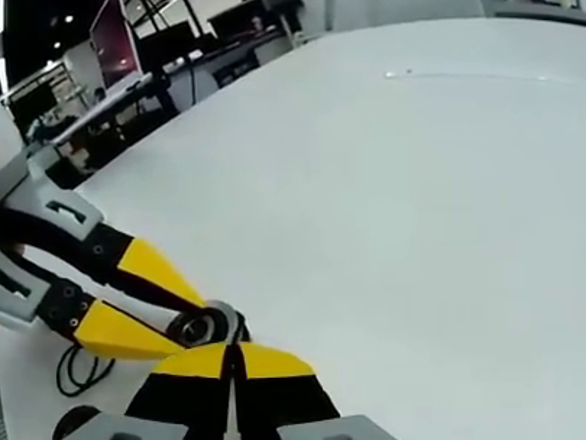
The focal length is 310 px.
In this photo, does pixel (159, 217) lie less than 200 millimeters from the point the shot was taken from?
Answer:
nope
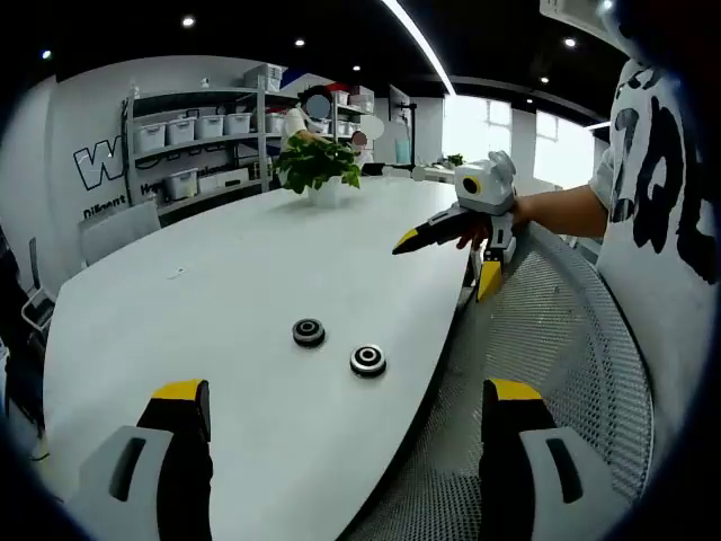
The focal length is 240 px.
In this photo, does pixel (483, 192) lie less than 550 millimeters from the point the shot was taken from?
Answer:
yep
